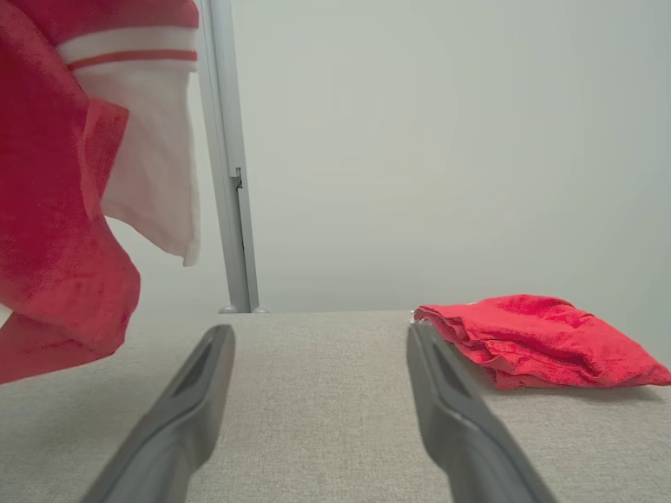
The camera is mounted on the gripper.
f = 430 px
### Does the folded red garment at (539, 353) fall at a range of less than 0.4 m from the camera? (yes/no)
yes

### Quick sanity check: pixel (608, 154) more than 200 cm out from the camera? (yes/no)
no

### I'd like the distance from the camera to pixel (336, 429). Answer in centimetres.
Pixel (336, 429) sits about 29.6 cm away.

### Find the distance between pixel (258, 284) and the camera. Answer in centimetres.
Approximately 81.7 cm.

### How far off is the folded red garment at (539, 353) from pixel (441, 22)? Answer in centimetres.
It comes to 53.8 cm.

